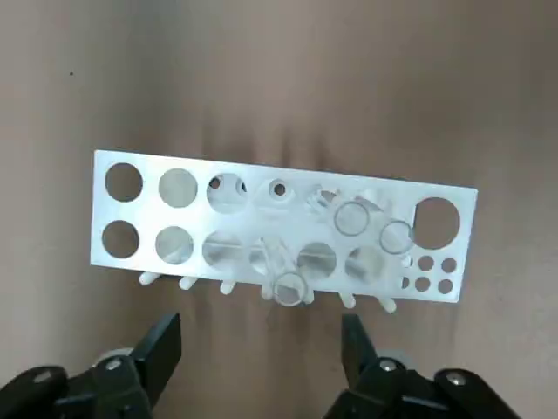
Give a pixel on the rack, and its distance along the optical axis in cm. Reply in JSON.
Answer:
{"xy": [131, 214], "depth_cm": 19.6}

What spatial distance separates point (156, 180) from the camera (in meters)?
0.193

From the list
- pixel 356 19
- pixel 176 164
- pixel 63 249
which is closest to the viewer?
pixel 176 164

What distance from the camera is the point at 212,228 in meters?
0.195

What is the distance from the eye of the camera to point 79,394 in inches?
3.76

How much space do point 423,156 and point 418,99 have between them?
1.84 inches

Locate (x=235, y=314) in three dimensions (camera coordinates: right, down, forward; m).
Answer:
(-0.040, 0.090, 0.304)

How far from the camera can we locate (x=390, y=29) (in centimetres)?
27.2

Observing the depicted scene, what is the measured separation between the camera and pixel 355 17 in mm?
272

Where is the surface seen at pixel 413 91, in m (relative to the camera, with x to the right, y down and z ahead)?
(0.110, -0.101, 0.277)

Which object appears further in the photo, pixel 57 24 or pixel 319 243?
pixel 57 24

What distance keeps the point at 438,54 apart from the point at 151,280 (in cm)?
28.2

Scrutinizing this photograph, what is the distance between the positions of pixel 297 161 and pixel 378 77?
3.77 inches

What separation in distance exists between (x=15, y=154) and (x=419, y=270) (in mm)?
338

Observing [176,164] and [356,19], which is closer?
[176,164]

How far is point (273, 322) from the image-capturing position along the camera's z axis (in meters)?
0.304

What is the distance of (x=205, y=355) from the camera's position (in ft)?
1.013

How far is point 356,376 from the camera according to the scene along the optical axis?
112 millimetres
